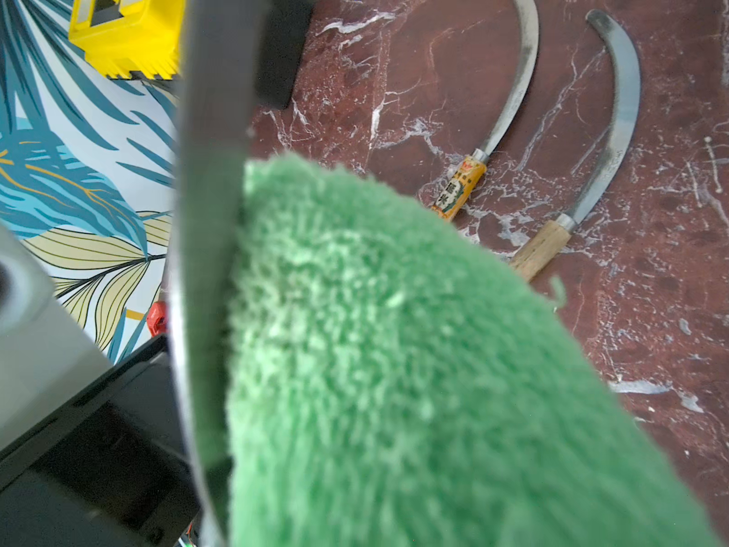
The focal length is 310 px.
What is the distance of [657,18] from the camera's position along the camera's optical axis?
0.22 meters

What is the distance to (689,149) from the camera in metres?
0.20

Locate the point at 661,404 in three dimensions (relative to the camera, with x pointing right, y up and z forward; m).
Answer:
(0.206, -0.084, 0.206)

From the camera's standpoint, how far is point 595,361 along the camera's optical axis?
228mm

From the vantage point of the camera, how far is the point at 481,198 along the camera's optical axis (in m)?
0.28

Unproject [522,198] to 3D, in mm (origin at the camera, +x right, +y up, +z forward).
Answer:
(140, 61, 264)

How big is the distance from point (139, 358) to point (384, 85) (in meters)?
0.35

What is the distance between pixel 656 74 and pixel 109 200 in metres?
0.81

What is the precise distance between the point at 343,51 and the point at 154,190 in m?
0.51

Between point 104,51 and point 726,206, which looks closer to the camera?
point 726,206

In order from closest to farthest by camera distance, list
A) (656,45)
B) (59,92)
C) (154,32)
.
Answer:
(656,45) → (154,32) → (59,92)

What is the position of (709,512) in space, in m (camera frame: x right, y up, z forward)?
(0.222, -0.143, 0.190)

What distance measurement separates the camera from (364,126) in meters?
0.37

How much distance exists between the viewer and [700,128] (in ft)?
0.66

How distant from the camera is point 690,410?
0.648 feet

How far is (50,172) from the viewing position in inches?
21.41

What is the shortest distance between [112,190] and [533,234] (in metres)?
0.74

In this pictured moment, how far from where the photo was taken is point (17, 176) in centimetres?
51.7

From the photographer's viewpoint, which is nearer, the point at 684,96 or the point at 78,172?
the point at 684,96

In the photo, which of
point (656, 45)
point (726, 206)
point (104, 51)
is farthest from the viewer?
point (104, 51)

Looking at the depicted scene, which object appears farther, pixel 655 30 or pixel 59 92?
pixel 59 92

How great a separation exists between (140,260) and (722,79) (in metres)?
0.87

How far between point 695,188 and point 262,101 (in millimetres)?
475
